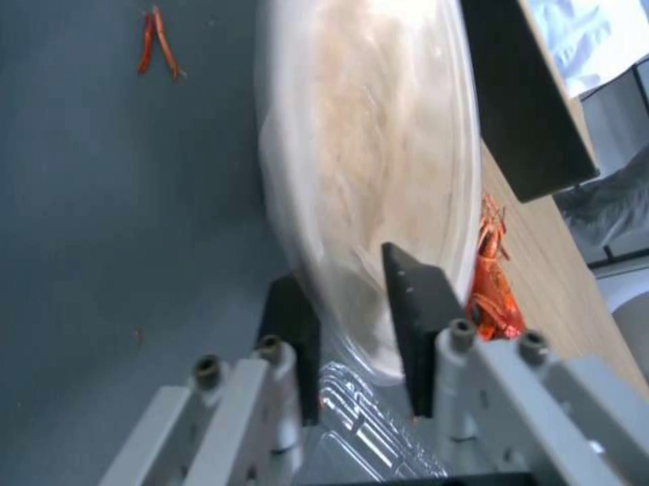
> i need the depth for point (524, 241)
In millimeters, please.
It's 419 millimeters away.
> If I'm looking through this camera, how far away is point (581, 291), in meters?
Maybe 0.52 meters.
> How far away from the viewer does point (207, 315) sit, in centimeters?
The depth is 16 centimeters.
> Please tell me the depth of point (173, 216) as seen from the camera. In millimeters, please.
Approximately 158 millimeters.
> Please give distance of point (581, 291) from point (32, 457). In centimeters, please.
They're about 65 centimeters apart.
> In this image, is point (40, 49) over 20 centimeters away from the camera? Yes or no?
No
